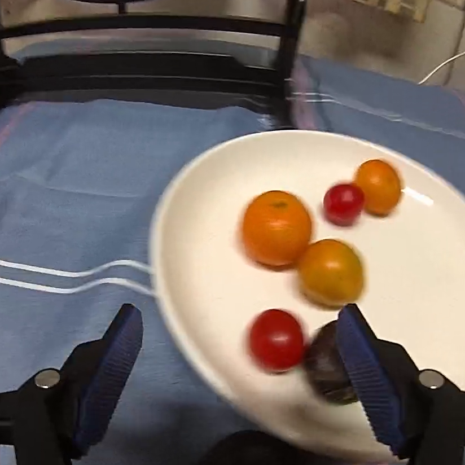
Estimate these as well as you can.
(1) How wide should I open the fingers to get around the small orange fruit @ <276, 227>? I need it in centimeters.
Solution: My estimate is 4.1 cm.
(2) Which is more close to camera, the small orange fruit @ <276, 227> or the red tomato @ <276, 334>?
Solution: Going with the red tomato.
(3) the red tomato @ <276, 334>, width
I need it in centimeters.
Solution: 2.5 cm
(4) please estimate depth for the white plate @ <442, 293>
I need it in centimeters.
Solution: It's about 21.5 cm away.
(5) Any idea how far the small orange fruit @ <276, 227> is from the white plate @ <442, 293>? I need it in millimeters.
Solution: I get 136 mm.
